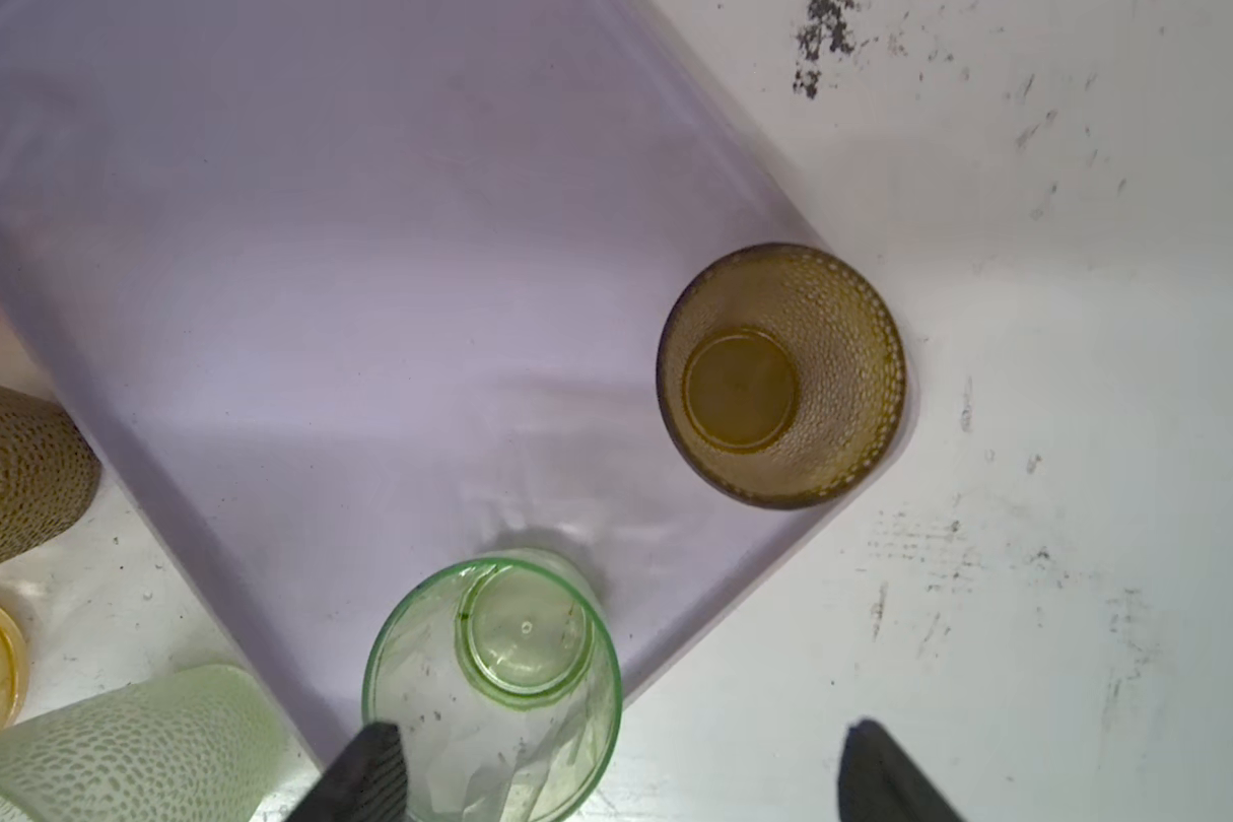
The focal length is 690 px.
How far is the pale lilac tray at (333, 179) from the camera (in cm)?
27.6
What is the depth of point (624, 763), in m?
0.269
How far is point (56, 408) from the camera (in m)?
0.268
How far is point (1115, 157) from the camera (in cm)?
29.0
